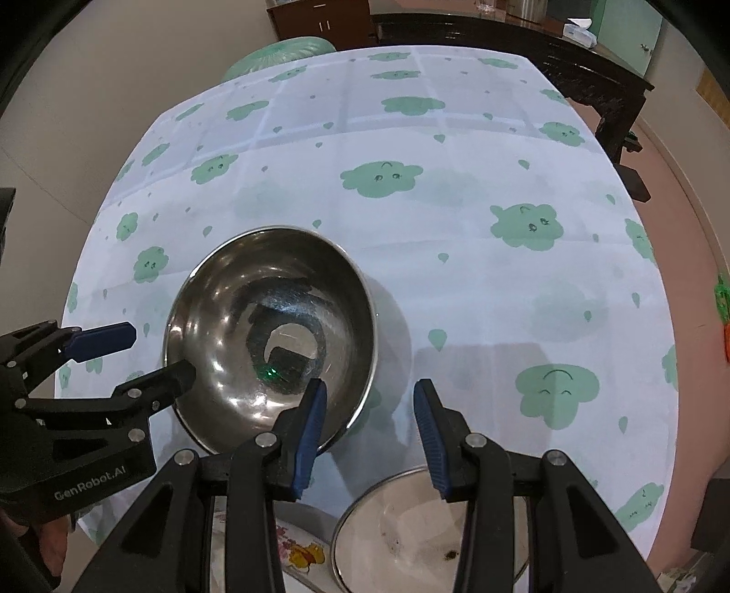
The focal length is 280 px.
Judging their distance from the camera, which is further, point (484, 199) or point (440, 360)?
point (484, 199)

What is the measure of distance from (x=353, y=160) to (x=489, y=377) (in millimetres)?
210

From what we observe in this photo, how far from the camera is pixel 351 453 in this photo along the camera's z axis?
0.159 metres

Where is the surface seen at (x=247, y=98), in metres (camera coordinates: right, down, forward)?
(-0.188, -0.337, 0.309)

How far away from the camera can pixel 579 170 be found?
0.194 m

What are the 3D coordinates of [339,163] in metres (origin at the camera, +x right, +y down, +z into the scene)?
(-0.025, -0.136, 0.227)

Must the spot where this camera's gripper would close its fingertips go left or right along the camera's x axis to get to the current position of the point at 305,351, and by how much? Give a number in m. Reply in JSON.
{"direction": "left", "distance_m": 0.039}

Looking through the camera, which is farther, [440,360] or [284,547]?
[440,360]

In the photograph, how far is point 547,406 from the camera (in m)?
0.149

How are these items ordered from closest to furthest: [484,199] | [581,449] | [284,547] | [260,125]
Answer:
1. [284,547]
2. [581,449]
3. [484,199]
4. [260,125]

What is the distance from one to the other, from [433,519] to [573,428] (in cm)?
11.1

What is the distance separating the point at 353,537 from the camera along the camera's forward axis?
0.115 metres

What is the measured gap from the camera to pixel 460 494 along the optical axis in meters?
0.063

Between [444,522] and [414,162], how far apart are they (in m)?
0.277

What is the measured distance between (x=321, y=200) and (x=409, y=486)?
0.211m

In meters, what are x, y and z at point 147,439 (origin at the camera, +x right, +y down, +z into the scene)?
(-0.084, 0.048, 0.074)

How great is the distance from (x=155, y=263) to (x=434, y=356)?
0.281m

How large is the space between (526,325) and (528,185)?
127 millimetres

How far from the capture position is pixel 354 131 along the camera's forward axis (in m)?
0.240

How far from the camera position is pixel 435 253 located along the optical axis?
189 mm

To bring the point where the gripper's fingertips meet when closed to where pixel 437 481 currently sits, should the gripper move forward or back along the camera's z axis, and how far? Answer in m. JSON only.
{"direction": "back", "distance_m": 0.056}

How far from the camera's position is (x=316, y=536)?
0.143m

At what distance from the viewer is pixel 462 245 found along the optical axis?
0.187 m

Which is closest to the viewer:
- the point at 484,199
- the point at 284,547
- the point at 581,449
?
the point at 284,547

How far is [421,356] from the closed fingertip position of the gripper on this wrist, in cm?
5.4

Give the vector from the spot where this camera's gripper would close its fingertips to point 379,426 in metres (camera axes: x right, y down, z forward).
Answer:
(0.006, 0.032, 0.033)

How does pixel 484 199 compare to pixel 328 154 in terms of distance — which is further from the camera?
pixel 328 154
